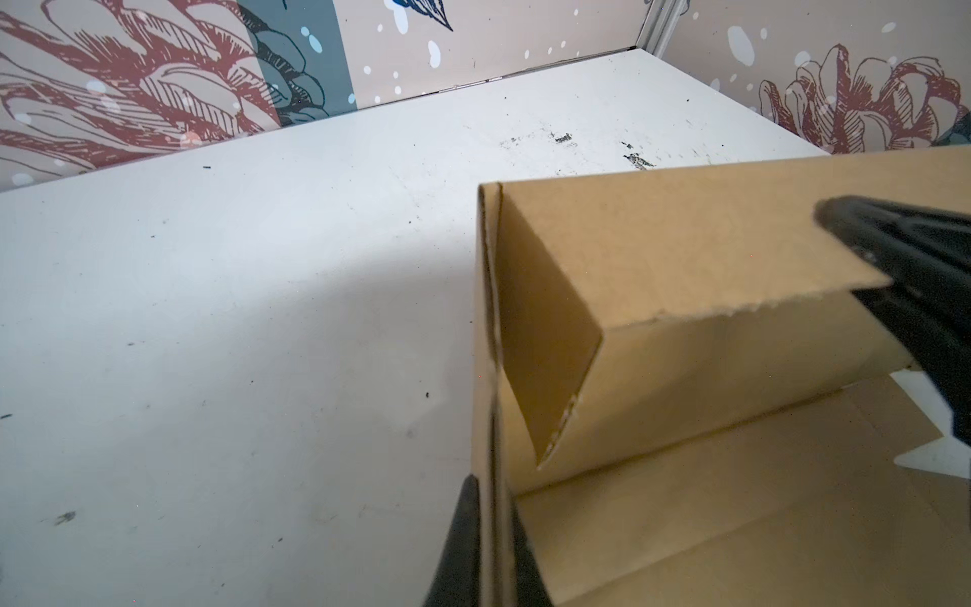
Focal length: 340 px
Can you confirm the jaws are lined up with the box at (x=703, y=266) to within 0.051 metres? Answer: no
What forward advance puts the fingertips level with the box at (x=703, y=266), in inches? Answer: 0.5 inches more.
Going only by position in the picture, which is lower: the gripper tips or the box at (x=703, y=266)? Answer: The gripper tips are lower in the picture.
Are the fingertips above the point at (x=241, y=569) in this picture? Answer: Yes.
